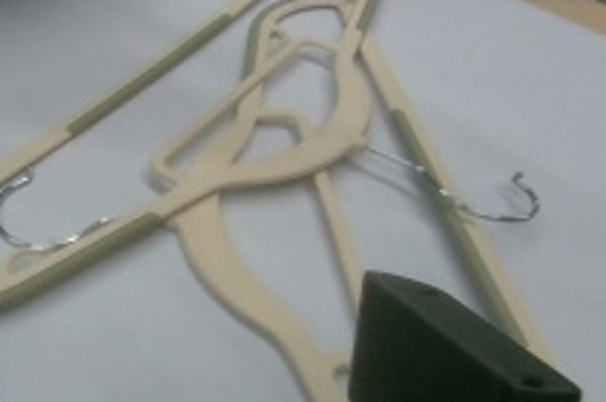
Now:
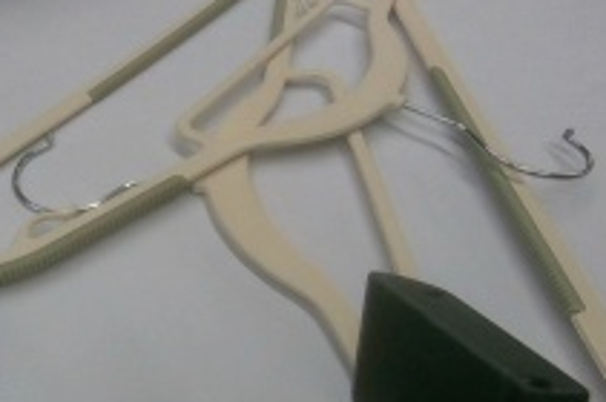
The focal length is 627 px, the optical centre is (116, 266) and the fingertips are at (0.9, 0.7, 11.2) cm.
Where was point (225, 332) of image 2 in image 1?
[195, 366]
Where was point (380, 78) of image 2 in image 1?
[345, 119]
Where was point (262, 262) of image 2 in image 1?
[232, 299]
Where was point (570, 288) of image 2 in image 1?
[513, 324]
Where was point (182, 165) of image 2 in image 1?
[157, 201]
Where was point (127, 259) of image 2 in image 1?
[103, 294]
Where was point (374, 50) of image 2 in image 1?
[340, 91]
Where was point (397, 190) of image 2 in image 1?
[359, 230]
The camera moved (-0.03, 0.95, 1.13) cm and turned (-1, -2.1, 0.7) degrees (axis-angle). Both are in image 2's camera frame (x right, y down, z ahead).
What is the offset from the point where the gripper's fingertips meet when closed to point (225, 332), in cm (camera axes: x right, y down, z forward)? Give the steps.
In image 1: (195, 366)
Lens distortion: small
With the camera's turn undone = (195, 366) rotated by (1, 2.1, -0.7) degrees = (219, 354)
Shift in y = 354 − 332 = 22 px
Pixels from centre = 354 − 266 = 88 px
Depth = (focal length × move down − pixels from centre × move ahead) ÷ shift = (627 × 0.95 − 88 × 1.13) ÷ 22 = (595.65 − 99.44) ÷ 22 = 496.21 ÷ 22 = 22.6 cm
Right of the camera = (x − centre x) × depth ÷ focal length = (225 − 116) × 22.6 ÷ 627 = 3.9 cm
Down from the camera = (y − centre y) × depth ÷ focal length = (332 − 266) × 22.6 ÷ 627 = 2.4 cm
From the fingertips = (right, down, depth) − fingertips = (3.9, 2.4, 22.6) − (0.9, 0.7, 11.2) = (3.0, 1.7, 11.4) cm
Between the fingers? no
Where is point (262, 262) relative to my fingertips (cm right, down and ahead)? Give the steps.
In image 1: (232, 299)
Lens distortion: small
With the camera's turn undone = (232, 299) rotated by (1, 2.1, -0.7) degrees = (256, 287)
Shift in y = 287 − 262 = 25 px
Pixels from centre = 287 − 266 = 21 px
Depth = (focal length × move down − pixels from centre × move ahead) ÷ shift = (627 × 0.95 − 21 × 1.13) ÷ 25 = (595.65 − 23.73) ÷ 25 = 571.92 ÷ 25 = 22.9 cm
Right of the camera = (x − centre x) × depth ÷ focal length = (262 − 116) × 22.9 ÷ 627 = 5.3 cm
Down from the camera = (y − centre y) × depth ÷ focal length = (262 − 266) × 22.9 ÷ 627 = -0.1 cm
From the fingertips = (right, down, depth) − fingertips = (5.3, -0.1, 22.9) − (0.9, 0.7, 11.2) = (4.4, -0.8, 11.7) cm
Between the fingers? no
